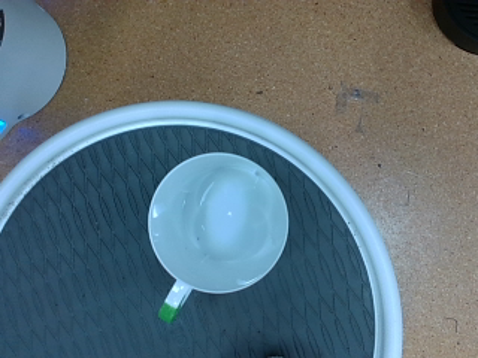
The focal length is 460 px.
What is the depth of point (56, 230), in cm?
32.2
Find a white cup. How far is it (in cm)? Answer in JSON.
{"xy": [218, 218], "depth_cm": 30.4}
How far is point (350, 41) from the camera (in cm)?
49.7
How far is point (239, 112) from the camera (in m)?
0.307
